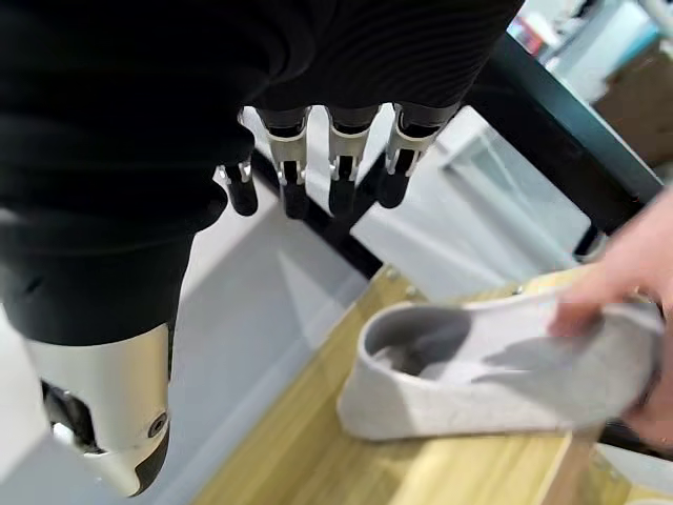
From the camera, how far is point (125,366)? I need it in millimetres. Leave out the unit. 67
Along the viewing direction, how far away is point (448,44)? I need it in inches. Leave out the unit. 2.6
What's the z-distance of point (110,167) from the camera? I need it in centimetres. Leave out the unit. 4.8
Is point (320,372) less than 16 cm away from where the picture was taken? no
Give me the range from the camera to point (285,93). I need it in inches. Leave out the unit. 3.0
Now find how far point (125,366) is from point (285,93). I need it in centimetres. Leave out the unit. 6.8
